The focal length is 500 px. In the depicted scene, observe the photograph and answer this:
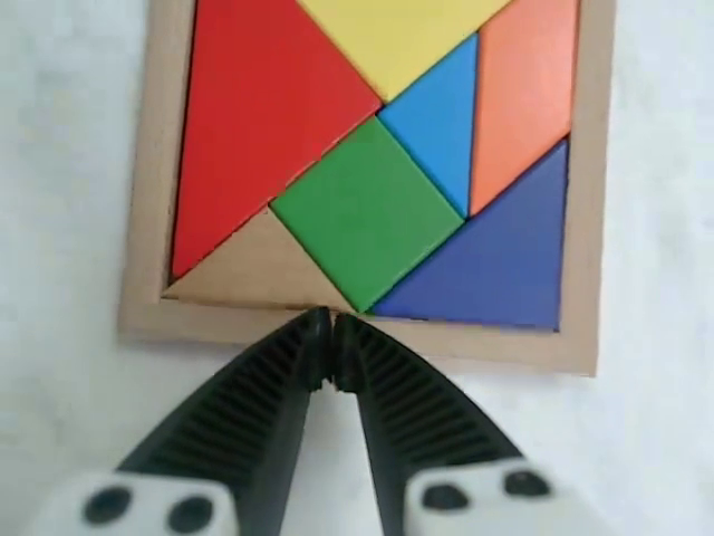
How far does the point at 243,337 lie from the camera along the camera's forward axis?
0.407 feet

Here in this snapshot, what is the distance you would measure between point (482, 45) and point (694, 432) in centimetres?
11.1

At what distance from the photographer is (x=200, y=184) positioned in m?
0.13

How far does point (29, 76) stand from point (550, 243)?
5.57 inches

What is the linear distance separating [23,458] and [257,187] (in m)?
0.09

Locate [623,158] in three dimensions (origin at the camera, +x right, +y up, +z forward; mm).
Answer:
(67, 29, 133)

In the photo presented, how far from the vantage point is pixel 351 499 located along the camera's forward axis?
121mm

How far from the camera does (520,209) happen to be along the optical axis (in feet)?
0.42

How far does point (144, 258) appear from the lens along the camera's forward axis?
125 millimetres

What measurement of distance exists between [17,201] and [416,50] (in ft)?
0.36

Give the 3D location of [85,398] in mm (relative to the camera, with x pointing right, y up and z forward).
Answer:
(-69, -32, 123)

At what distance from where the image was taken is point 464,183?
0.13 meters

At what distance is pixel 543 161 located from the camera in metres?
0.13

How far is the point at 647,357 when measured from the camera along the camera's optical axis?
0.13m

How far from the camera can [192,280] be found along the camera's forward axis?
12.5cm

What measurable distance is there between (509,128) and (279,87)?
60 mm

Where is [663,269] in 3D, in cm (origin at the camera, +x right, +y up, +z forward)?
(7.5, 0.0, 13.0)
